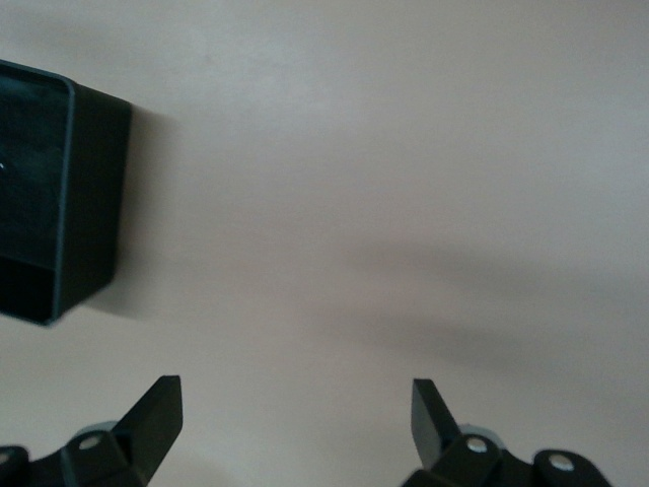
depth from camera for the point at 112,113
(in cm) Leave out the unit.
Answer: 39.4
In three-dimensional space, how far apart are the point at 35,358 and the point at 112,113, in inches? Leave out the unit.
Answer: 13.7
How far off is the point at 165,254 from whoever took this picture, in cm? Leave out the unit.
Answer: 46.3
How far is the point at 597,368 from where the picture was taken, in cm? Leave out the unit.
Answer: 43.2
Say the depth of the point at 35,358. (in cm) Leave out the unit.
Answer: 51.0
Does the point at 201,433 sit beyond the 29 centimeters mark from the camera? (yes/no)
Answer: Yes
